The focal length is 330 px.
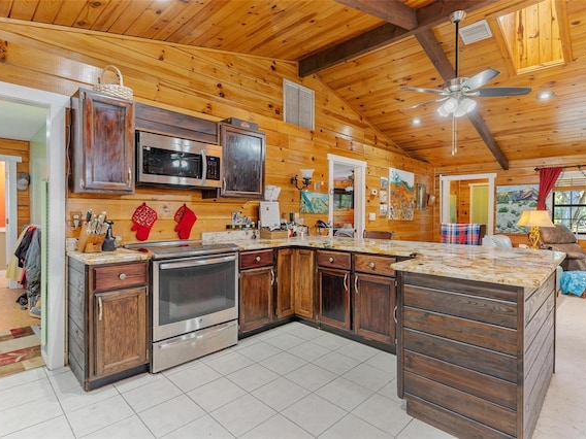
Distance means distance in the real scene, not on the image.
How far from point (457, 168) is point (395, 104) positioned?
3193mm

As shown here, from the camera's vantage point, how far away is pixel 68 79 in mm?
2763

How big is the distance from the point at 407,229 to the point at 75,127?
6225mm

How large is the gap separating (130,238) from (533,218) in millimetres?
5682

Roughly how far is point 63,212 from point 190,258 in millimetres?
1088

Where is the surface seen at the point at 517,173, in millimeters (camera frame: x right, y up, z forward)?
(4893, 997, 6935)

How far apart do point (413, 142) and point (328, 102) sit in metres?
2.46

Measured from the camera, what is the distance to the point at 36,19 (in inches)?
101

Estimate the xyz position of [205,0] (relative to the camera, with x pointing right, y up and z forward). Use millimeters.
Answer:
(-714, 1805, 2701)

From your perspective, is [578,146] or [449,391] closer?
[449,391]

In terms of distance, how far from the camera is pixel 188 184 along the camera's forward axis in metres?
3.14

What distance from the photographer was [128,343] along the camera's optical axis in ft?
8.04

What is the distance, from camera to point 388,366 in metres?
2.66

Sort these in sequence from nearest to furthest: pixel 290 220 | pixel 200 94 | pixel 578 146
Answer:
pixel 200 94 < pixel 290 220 < pixel 578 146

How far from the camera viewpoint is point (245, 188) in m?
3.63

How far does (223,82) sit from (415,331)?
338 cm

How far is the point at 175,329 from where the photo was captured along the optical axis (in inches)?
106

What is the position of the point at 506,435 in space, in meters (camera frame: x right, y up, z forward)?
(1.08, -1.09, 1.61)

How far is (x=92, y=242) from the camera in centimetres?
260

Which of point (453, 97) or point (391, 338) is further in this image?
point (453, 97)

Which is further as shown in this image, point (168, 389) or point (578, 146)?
point (578, 146)

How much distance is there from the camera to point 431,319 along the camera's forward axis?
1884mm

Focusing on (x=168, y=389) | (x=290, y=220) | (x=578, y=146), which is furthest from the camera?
(x=578, y=146)
